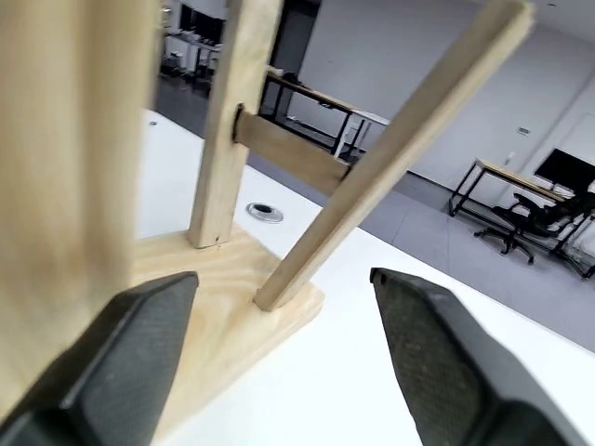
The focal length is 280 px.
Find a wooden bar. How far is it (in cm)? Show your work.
Pixel: (385, 163)
Opposite edges: (377, 141), (408, 168)
Span in pixels = sqrt((408 - 377)^2 + (168 - 141)^2) = 41 px
True span: about 2.3 cm
Distance = focal length * true span / span in pixels = 280 * 2.3 / 41 = 15.7 cm
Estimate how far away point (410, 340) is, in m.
0.07
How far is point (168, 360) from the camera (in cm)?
7.7
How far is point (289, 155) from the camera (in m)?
0.20
